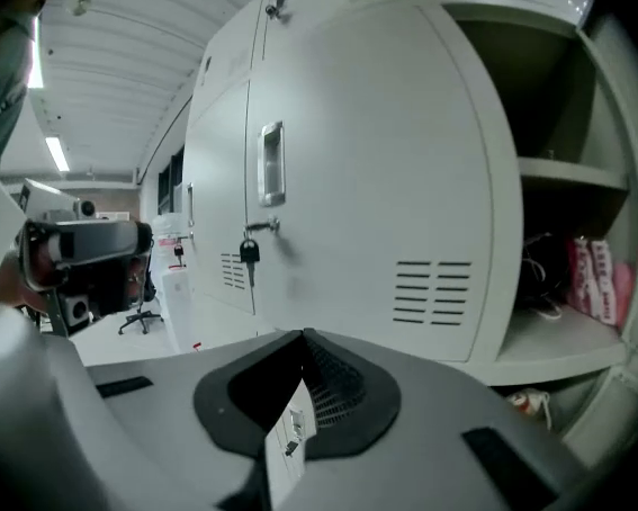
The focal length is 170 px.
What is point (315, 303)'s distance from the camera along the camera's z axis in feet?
0.640

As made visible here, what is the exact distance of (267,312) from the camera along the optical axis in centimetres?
24.2

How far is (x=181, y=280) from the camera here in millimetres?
1176

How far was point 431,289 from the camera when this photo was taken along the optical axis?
140 millimetres

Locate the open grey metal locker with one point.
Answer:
(559, 114)

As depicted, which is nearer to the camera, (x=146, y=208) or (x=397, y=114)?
(x=397, y=114)

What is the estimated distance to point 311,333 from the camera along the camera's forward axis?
0.343ft

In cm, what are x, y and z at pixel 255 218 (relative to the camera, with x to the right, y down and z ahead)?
(-8.9, -5.2, 22.8)

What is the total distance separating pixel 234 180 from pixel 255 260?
16.0 centimetres

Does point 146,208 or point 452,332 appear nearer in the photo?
point 452,332

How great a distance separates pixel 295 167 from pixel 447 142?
15.5cm

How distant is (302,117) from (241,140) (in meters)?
0.123

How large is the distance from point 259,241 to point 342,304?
134mm

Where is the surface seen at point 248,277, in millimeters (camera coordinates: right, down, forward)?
(-112, 36, 256)

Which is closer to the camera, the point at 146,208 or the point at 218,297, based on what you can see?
the point at 218,297

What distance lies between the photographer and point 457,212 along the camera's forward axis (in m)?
0.121

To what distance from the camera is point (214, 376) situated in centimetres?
5.0

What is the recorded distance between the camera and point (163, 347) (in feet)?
4.153
